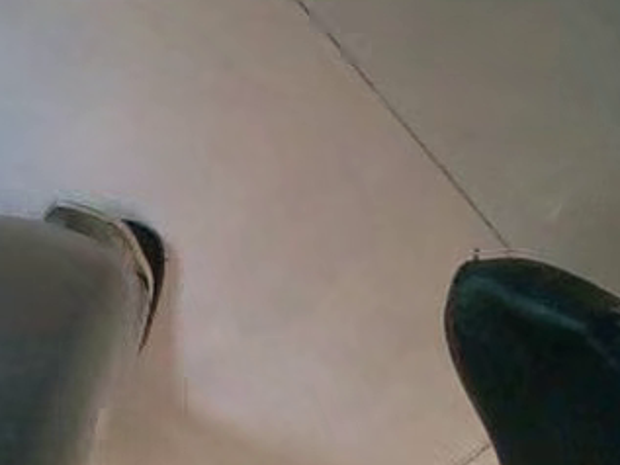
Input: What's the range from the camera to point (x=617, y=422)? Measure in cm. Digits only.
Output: 7.3
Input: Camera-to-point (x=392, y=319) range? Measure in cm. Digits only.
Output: 62.2
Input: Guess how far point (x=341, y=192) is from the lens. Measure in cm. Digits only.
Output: 61.3
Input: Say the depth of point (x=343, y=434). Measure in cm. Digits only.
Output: 63.5
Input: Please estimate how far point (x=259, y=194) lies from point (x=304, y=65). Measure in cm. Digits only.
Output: 10.3
